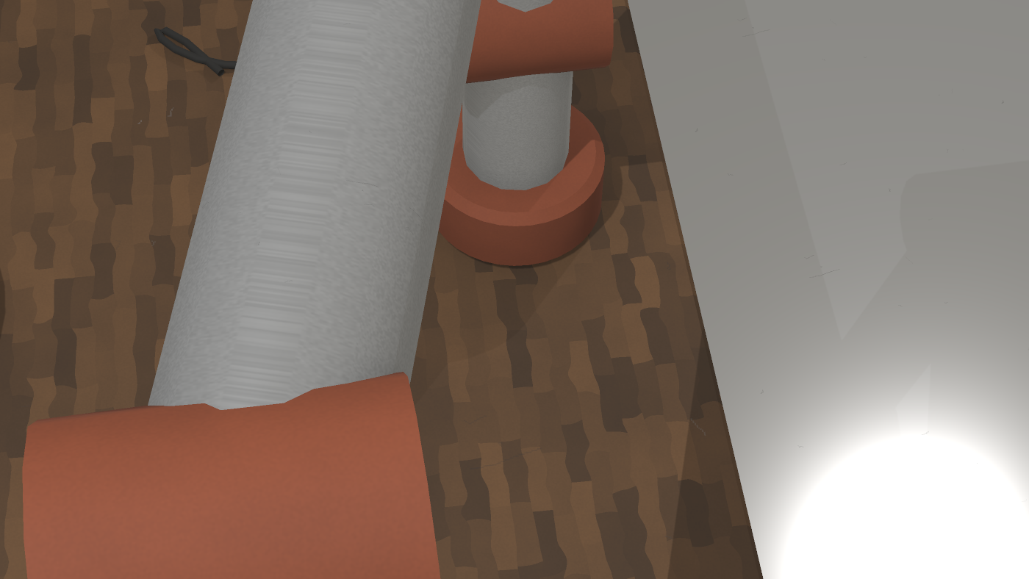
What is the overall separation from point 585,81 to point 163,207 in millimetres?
200

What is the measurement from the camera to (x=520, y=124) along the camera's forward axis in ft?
2.536

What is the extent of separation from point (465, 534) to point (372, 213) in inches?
16.59

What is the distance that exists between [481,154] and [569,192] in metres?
0.041

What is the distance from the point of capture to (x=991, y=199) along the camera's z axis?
76.62 inches

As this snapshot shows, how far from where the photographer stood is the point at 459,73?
373 millimetres

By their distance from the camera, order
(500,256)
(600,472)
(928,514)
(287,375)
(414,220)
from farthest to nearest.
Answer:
1. (928,514)
2. (500,256)
3. (600,472)
4. (414,220)
5. (287,375)

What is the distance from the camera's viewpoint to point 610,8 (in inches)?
28.56

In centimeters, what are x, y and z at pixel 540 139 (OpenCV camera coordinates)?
(1.1, -6.1, 78.4)

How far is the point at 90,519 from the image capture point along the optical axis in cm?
30.0

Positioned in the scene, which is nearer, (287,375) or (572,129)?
(287,375)

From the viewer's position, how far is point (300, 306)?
32.7cm

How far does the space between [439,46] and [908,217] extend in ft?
5.304

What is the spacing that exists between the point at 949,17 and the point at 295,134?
1845 millimetres

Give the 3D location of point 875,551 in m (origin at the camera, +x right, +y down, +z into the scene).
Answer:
(0.317, 0.231, 1.705)

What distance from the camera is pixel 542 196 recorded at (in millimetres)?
804

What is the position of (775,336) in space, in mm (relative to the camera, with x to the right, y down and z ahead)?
(248, 45, 1842)

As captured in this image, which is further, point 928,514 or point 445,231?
point 928,514

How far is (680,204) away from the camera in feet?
6.353

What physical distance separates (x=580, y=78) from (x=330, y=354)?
0.579 meters

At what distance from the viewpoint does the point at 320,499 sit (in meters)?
0.303

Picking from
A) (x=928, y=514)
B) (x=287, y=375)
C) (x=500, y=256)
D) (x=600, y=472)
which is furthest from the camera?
(x=928, y=514)
